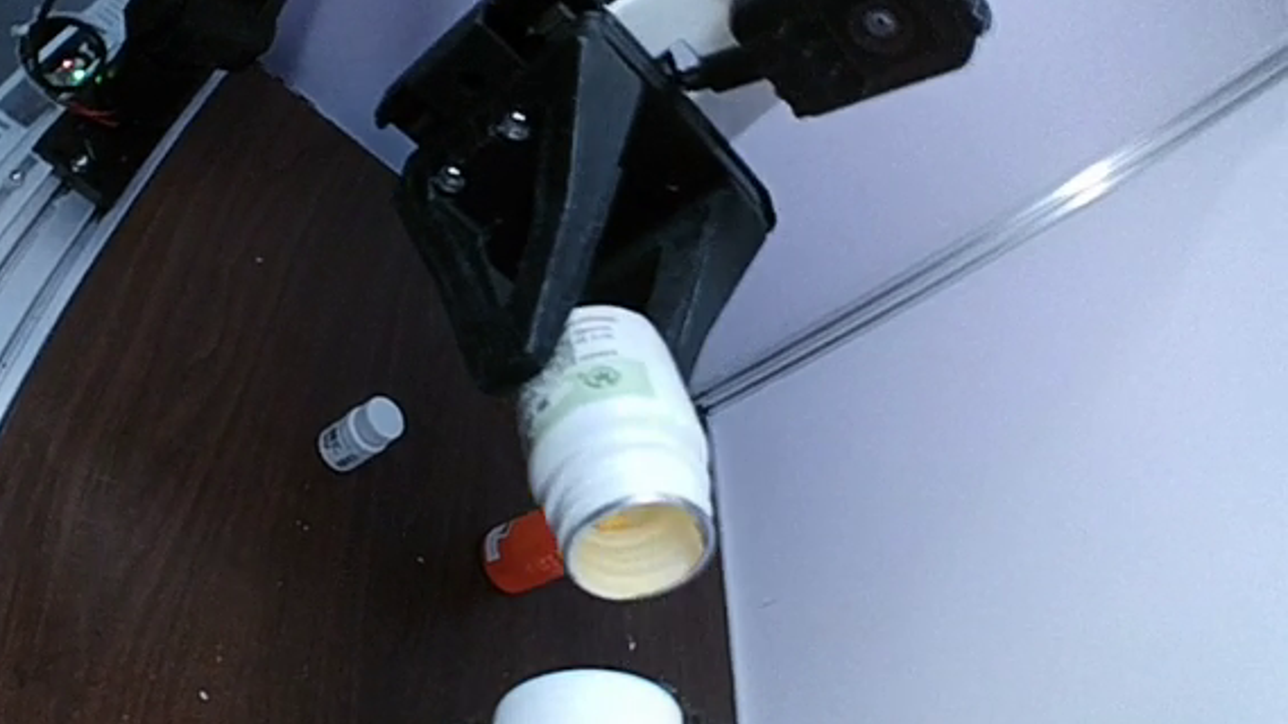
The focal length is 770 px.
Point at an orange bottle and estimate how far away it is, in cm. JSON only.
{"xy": [521, 550], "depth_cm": 53.8}
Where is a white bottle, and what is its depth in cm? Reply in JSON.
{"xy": [616, 444], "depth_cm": 11.2}
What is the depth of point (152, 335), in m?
0.429
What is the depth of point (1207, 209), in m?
0.650
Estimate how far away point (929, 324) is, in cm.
86.5
